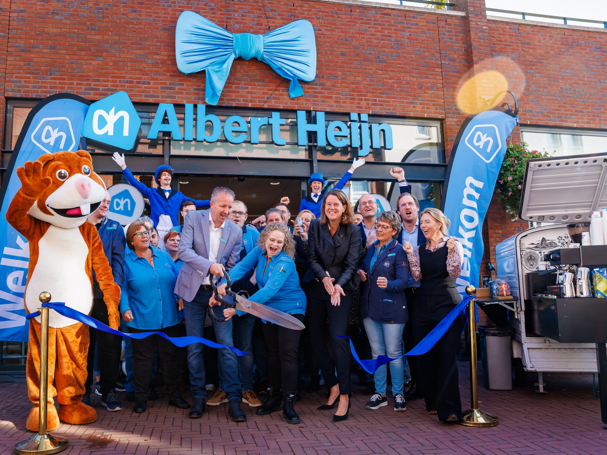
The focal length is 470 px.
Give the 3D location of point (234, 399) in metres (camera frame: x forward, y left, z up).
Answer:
(4.42, 0.66, -1.63)

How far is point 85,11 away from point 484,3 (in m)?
7.45

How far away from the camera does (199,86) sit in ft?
26.2

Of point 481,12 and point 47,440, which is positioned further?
point 481,12

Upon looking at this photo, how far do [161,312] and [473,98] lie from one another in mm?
7110

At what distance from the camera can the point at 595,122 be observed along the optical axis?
953 cm

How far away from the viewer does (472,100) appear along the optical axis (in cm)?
897

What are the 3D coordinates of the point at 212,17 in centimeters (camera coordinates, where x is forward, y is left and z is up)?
(818, 160, 370)

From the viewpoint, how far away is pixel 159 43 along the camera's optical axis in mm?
7944

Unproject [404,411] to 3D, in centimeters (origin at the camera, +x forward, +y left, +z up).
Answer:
(462, -99, -181)

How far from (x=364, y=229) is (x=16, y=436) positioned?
4.02 meters

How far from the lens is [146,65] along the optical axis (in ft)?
25.7

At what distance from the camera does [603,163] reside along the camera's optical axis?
515 cm

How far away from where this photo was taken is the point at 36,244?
13.8 ft

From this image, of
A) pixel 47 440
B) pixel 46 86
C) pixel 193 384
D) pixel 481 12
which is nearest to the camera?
pixel 47 440

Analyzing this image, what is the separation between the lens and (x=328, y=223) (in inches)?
185

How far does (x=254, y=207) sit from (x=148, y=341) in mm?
8166

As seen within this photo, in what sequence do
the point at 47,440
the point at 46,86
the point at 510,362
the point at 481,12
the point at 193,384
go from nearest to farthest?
the point at 47,440
the point at 193,384
the point at 510,362
the point at 46,86
the point at 481,12

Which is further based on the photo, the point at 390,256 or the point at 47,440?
the point at 390,256

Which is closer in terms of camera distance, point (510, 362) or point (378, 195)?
point (510, 362)

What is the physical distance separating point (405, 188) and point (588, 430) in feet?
10.4

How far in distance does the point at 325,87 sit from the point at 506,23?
13.4ft

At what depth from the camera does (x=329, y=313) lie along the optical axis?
14.6 feet
